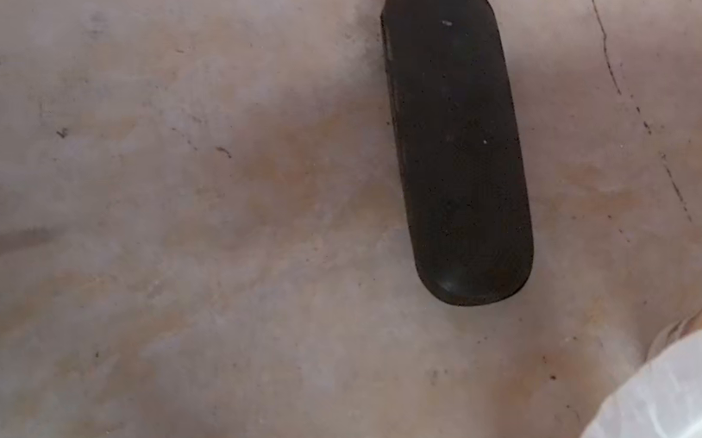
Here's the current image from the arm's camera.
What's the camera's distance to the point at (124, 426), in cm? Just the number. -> 28.1
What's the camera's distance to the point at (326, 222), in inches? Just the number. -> 11.9
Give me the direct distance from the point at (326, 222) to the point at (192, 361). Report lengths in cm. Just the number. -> 8.2
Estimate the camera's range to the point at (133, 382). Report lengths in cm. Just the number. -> 28.6
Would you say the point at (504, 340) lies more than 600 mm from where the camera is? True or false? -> False.
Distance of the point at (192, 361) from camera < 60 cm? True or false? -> True.
